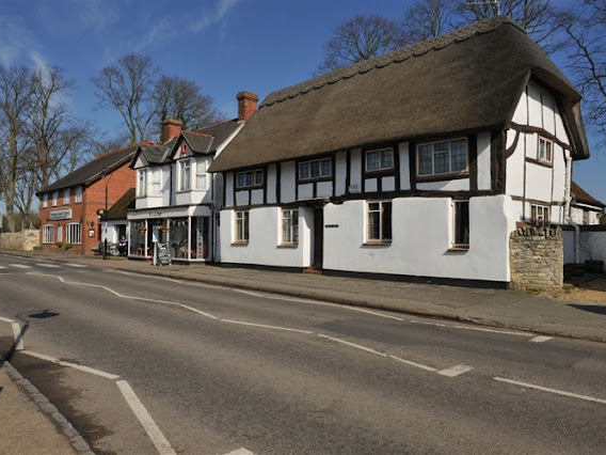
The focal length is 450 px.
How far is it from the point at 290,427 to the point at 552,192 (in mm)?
17908

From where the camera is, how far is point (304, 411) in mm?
5030

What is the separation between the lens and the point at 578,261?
2013cm

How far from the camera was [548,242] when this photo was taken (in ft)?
47.2

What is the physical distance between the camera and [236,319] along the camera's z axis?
33.4 feet

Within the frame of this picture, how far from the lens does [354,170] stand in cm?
1912

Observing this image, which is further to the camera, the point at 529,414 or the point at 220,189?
the point at 220,189

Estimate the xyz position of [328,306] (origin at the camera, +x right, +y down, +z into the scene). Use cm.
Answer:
(70, 222, 1267)

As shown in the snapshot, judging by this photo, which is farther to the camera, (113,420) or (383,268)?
(383,268)

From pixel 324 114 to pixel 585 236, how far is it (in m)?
13.0

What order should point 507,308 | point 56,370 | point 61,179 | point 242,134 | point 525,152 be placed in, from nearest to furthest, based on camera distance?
point 56,370, point 507,308, point 525,152, point 242,134, point 61,179

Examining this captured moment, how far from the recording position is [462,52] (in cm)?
1829

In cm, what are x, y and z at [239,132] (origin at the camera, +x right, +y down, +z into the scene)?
(-374, -555, 2621)

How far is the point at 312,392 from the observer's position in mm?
5631

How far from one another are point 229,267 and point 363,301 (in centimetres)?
1256

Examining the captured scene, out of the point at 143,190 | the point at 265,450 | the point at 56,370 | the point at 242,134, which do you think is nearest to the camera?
the point at 265,450

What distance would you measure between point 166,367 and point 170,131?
103 ft

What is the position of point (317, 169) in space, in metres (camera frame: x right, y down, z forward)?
(0.66, -2.69, 20.68)

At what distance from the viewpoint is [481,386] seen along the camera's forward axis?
5977mm

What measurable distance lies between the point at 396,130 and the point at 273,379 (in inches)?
506

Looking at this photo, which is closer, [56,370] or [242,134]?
[56,370]

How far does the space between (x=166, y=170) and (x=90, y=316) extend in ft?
65.5

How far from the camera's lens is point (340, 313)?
450 inches
